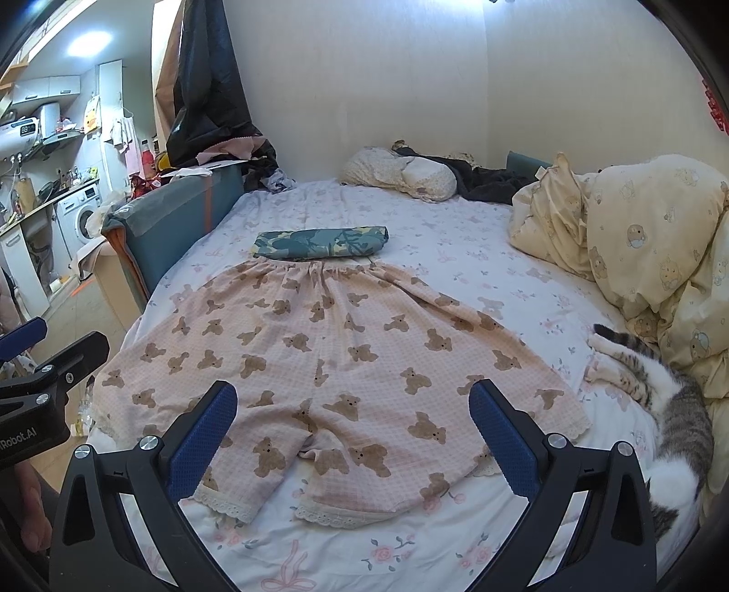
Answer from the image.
Prompt: What's nearer the camera in this picture, the pillow seen at (x=401, y=176) or the folded green patterned cloth seen at (x=321, y=244)?
Response: the folded green patterned cloth

Prompt: What's nearer the camera in this picture, pixel (x=359, y=389) or pixel (x=367, y=222)?
Response: pixel (x=359, y=389)

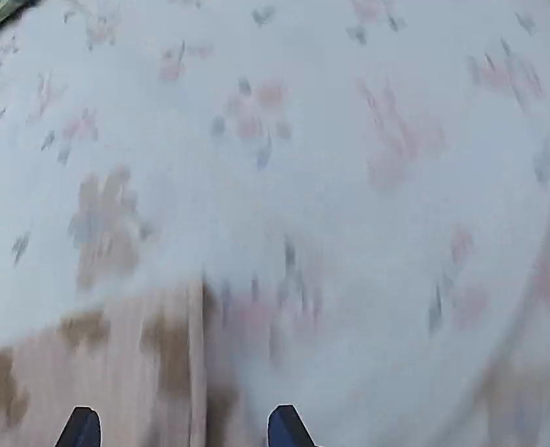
Prompt: What's nearer the camera in this picture, pixel (x=103, y=34) or the pants seen at (x=139, y=435)?
Response: the pants seen at (x=139, y=435)

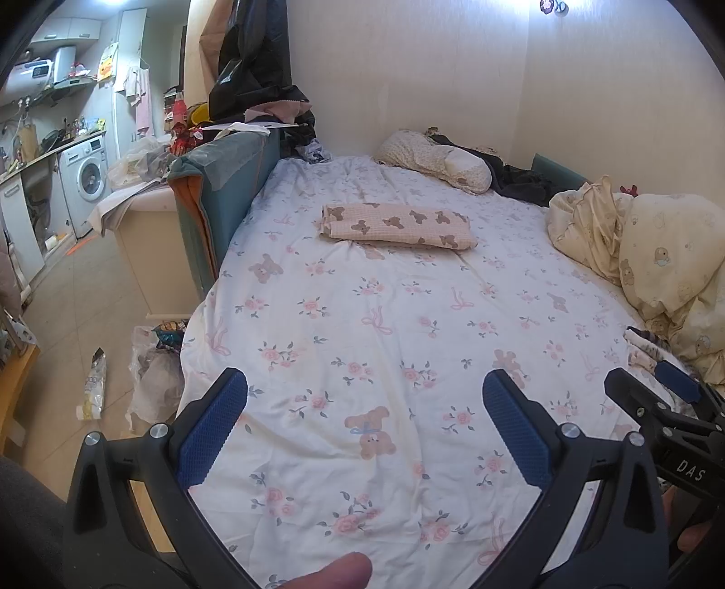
Prompt: What's nearer the camera in this picture, the white floral sheet seen at (x=408, y=340) or the pillow seen at (x=434, y=161)?
Response: the white floral sheet

